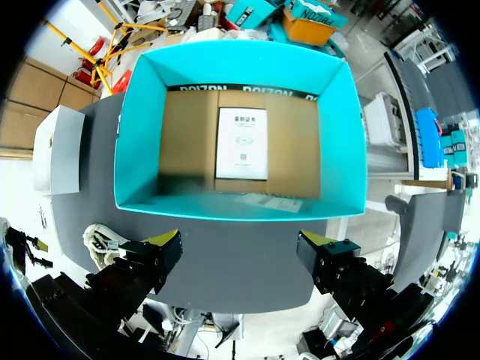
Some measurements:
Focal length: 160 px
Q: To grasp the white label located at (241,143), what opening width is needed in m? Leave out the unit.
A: 0.112
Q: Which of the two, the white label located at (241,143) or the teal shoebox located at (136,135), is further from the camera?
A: white label
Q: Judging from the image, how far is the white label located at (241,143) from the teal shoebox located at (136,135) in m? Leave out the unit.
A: 0.223
